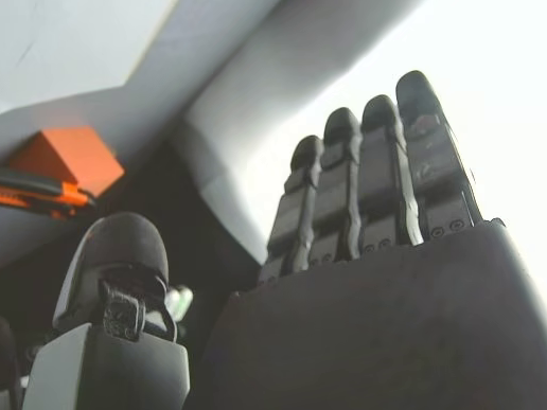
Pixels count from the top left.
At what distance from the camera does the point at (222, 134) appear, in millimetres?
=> Around 500 millimetres
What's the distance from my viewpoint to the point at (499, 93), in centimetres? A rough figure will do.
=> Around 35 centimetres
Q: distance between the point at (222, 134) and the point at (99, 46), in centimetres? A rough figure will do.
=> Around 25 centimetres
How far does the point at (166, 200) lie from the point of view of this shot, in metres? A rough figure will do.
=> Around 0.72 metres
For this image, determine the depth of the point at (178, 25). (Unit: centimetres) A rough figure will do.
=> Around 30 centimetres
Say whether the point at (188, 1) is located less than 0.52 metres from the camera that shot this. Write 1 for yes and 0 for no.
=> 1
